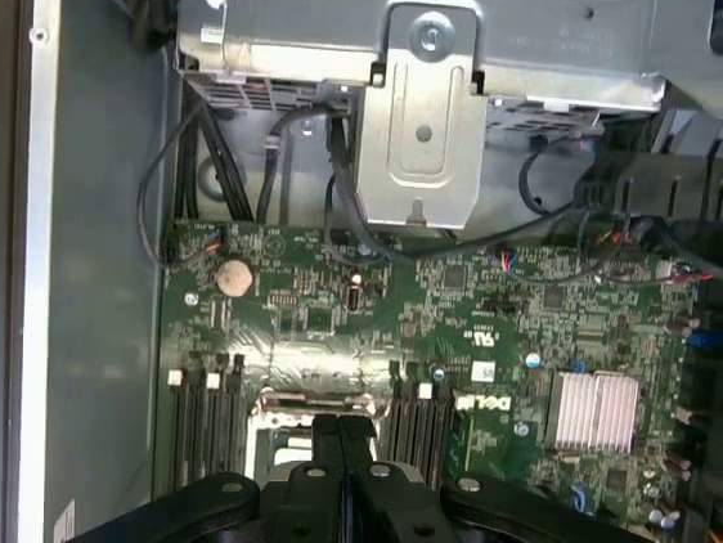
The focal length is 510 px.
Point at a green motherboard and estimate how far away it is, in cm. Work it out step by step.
Pixel: (481, 340)
Edge pixels: (161, 355), (675, 391)
Size in pixels = √((675 − 161)² + (391 − 355)²) = 515 px
True size ≈ 30.3 cm
Depth = focal length × true size ÷ size in pixels = 510 × 30.3 ÷ 515 = 30.0 cm
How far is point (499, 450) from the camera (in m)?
0.301
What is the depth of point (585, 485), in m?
0.304
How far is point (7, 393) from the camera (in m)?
0.137
